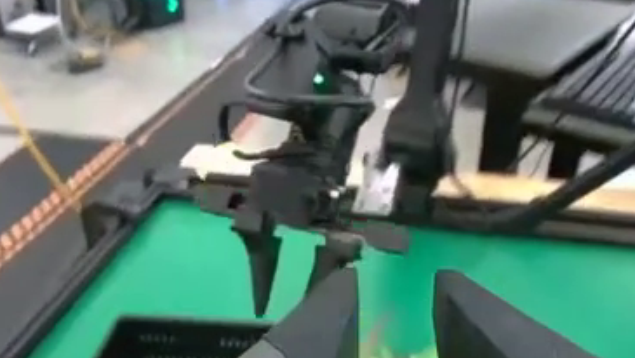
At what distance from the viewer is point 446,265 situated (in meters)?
0.689

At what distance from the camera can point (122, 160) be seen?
9.127ft

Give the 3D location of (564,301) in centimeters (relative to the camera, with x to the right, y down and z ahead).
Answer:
(28.5, 14.1, 62.9)

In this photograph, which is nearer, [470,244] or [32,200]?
[470,244]

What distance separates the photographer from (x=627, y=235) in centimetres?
73.3

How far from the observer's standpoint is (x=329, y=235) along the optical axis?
1.485 ft

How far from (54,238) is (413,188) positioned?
1843mm

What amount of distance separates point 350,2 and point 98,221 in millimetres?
484

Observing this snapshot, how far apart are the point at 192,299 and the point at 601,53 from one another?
0.997m

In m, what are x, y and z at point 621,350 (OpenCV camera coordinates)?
(0.318, 0.179, 0.564)

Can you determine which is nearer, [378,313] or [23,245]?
[378,313]

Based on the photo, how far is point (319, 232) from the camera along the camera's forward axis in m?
0.461

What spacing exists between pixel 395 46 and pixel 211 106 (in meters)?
2.994

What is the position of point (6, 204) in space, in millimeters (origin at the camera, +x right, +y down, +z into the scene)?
(-1305, 108, 2414)

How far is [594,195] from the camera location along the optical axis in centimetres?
84.0

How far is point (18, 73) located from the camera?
383.8cm

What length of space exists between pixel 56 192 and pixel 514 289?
7.552 feet

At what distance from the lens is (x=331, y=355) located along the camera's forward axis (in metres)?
0.070

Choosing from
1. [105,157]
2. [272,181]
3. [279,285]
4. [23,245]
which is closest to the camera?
[272,181]

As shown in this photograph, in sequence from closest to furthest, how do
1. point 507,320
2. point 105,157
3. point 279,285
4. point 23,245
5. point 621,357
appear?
point 507,320, point 621,357, point 279,285, point 23,245, point 105,157

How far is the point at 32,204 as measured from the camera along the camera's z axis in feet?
7.914

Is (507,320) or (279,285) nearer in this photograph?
(507,320)

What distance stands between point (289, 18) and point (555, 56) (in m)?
0.728
